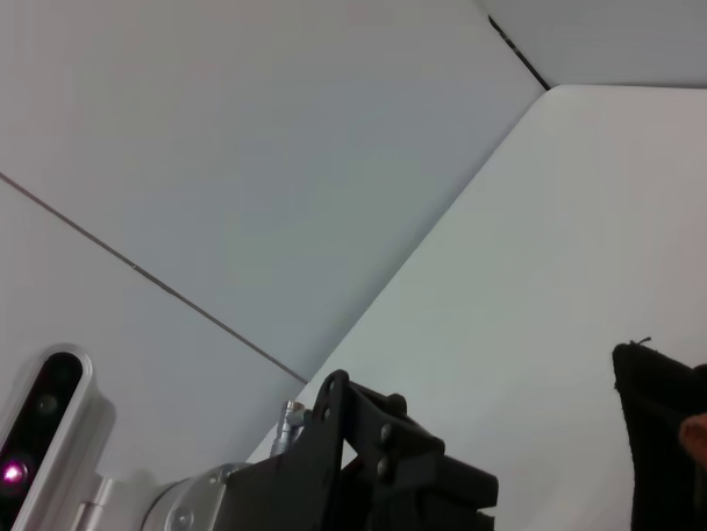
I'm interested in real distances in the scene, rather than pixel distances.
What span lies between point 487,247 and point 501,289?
62 mm

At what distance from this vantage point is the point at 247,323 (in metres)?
0.691

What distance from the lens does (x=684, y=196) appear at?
1.597 feet

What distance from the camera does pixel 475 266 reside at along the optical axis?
62.1 centimetres

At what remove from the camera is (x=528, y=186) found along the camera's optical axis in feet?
2.082

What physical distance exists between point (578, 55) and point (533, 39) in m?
0.050

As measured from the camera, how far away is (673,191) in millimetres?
497

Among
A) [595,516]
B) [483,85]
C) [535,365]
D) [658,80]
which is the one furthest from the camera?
[483,85]

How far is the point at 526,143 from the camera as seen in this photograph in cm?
68.5

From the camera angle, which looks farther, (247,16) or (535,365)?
(247,16)

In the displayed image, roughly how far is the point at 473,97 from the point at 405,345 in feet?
0.872

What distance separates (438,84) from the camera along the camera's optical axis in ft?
2.282

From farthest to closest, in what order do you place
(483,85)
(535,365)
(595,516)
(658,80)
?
(483,85)
(658,80)
(535,365)
(595,516)

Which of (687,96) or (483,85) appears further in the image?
(483,85)

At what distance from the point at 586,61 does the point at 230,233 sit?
357mm

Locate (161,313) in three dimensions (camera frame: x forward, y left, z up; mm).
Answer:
(657, 179, -45)

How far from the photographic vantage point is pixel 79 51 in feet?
1.887

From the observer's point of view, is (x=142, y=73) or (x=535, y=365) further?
(x=142, y=73)

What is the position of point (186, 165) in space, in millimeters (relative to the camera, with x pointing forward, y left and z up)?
(630, 149, 89)

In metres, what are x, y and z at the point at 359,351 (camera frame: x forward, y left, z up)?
(0.689, -0.006, -0.084)

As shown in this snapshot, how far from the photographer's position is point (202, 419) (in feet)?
2.300

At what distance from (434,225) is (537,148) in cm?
13.3

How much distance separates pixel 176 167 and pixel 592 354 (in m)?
0.383
